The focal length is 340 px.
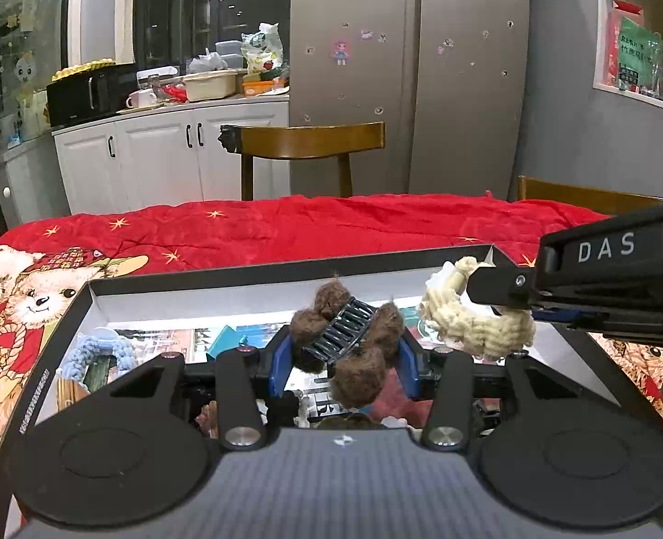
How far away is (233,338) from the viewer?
0.677ft

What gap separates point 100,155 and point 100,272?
5.289 feet

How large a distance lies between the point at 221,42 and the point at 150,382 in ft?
6.346

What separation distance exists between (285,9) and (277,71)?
1.543 feet

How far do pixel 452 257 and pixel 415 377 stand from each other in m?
0.166

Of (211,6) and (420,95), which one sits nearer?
(420,95)

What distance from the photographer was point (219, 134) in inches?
57.46

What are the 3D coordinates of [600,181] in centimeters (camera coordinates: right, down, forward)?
(88.9, -28.3, 85.9)

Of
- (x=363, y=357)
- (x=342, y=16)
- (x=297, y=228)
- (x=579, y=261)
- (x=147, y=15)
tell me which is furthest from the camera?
(x=147, y=15)

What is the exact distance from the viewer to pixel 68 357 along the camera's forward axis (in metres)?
0.168

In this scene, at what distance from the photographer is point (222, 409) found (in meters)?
0.071

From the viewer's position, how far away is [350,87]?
1074 mm

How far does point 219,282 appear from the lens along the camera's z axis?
0.232m

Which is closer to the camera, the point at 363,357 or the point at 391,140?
the point at 363,357

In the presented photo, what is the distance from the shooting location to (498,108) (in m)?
1.130

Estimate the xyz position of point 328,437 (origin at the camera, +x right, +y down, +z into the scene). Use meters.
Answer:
(-0.001, 0.032, 0.061)

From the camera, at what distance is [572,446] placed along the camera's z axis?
47 millimetres

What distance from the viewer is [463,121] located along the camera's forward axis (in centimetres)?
115.5

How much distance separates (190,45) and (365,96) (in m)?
1.297

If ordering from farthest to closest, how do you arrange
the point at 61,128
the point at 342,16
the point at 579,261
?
the point at 61,128 → the point at 342,16 → the point at 579,261

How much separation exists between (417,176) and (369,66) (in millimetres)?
461

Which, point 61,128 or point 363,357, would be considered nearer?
point 363,357

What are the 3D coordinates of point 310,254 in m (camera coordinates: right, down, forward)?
(-0.019, -0.014, 0.316)
